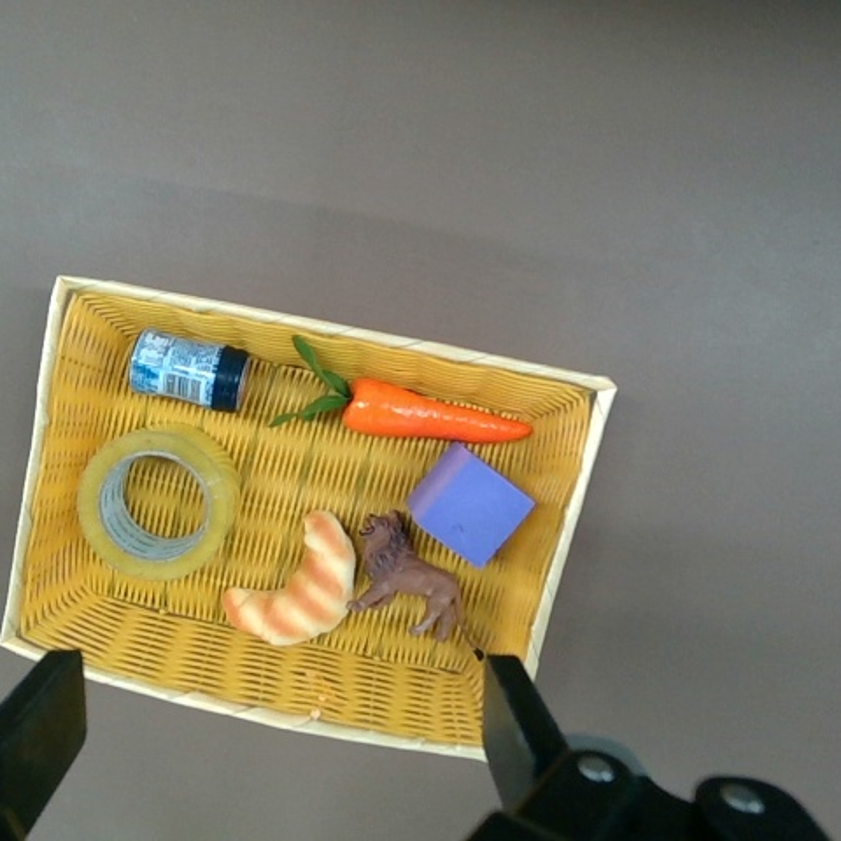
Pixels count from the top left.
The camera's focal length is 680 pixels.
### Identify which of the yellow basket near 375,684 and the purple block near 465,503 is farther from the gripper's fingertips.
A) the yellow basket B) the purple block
A) the yellow basket

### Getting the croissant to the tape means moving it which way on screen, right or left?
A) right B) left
B) left

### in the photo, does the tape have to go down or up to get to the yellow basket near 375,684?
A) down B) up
A) down

